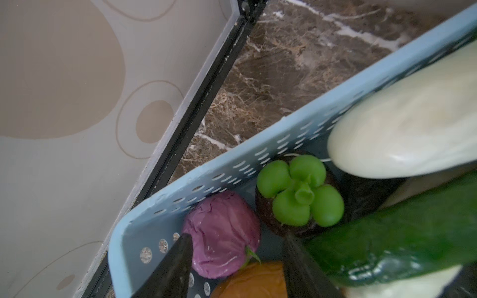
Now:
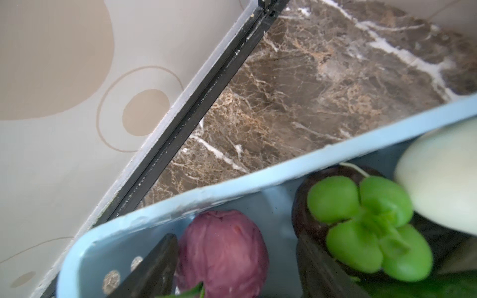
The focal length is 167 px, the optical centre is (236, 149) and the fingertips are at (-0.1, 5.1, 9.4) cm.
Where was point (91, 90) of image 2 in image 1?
[112, 108]
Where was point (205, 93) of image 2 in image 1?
[203, 98]
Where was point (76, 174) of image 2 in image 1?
[104, 182]
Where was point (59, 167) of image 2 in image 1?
[91, 177]
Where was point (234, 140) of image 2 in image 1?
[233, 131]
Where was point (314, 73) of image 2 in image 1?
[293, 64]
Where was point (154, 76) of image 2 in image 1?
[158, 89]
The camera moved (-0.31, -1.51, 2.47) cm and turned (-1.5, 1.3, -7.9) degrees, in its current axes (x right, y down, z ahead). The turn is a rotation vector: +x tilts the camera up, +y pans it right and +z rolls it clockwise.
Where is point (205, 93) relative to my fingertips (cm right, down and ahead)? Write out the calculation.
Match in image 1: (203, 98)
Lens distortion: small
Corrected for the turn = (203, 98) rotated by (1.5, -1.3, 7.9) degrees = (206, 89)
Parallax in y = 89 − 93 = -4 px, too small to triangulate
Depth ≈ 22.1 cm
Right of the camera ≈ -4.1 cm
Down from the camera ≈ -6.9 cm
From the fingertips = (right, down, depth) − fingertips = (-4.1, -6.9, 22.1) − (-0.1, 5.1, 9.4) = (-4.0, -12.0, 12.7) cm
Is that point where the fingertips would close? no
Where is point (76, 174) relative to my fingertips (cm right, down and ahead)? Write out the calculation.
Match in image 1: (104, 182)
Lens distortion: small
Corrected for the turn = (104, 182) rotated by (1.5, -1.3, 7.9) degrees = (95, 159)
Parallax in x = 95 − 76 = 19 px
Pixels from centre = 95 − 236 = -141 px
Depth = (focal length × move right − pixels from centre × move ahead) / parallax = (167 × (-0.31) − (-141) × 2.47) / 19 = (-51.77 − (-348.27)) / 19 = 296.5 / 19 = 15.6 cm
Right of the camera = (x − centre x) × depth / focal length = (76 − 236) × 15.6 / 167 = -14.9 cm
Down from the camera = (y − centre y) × depth / focal length = (174 − 149) × 15.6 / 167 = 2.3 cm
From the fingertips = (right, down, depth) − fingertips = (-14.9, 2.3, 15.6) − (-0.1, 5.1, 9.4) = (-14.8, -2.8, 6.2) cm
Is that point where the fingertips would close? no
